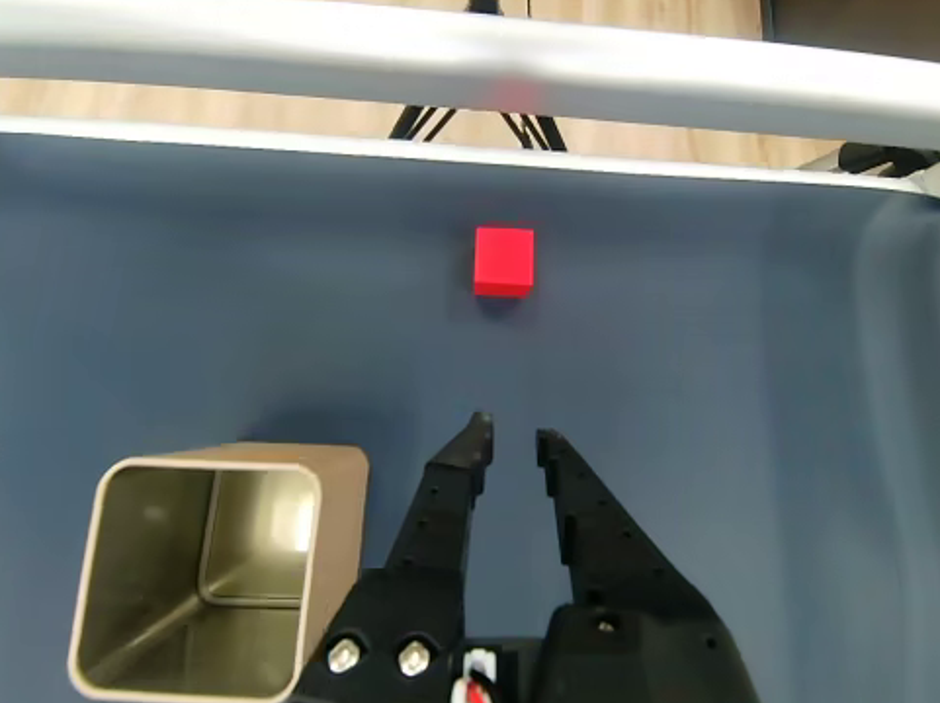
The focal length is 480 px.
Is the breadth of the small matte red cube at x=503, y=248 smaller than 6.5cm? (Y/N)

Y.

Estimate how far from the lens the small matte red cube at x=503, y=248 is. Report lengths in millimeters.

Close to 252mm.

